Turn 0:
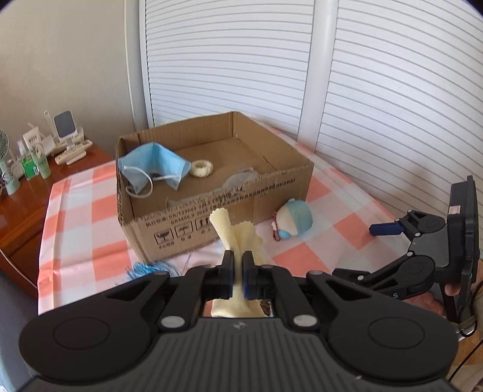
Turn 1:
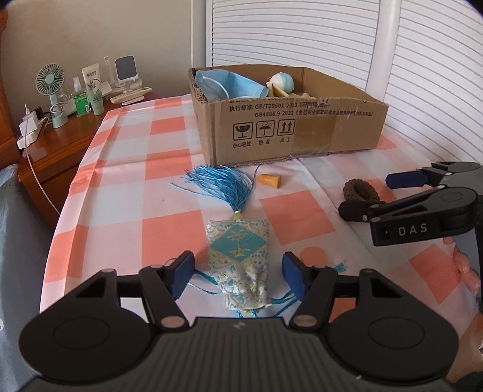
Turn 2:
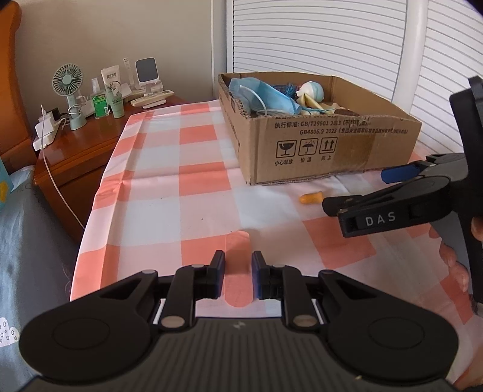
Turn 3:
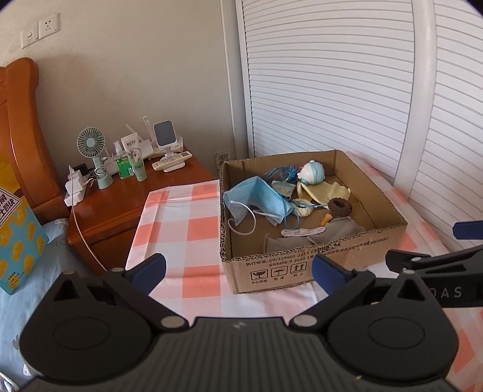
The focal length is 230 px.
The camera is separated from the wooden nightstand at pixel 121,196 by 61.4 cm.
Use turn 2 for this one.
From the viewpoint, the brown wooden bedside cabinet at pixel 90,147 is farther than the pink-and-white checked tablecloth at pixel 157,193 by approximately 20.2 cm.
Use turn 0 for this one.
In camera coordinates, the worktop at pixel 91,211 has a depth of 32.0 cm.
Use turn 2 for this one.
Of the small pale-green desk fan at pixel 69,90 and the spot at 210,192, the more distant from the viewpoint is the small pale-green desk fan at pixel 69,90.
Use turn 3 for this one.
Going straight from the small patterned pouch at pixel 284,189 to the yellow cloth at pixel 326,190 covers 9.4 cm.
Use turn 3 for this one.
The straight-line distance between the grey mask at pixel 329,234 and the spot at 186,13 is 95.5 cm.
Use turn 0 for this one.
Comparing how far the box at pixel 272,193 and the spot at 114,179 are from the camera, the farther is the spot at 114,179.
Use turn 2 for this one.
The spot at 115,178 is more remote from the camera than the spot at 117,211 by 4.0 cm.
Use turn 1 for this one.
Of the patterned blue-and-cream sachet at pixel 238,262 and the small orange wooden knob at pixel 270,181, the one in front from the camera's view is the patterned blue-and-cream sachet.
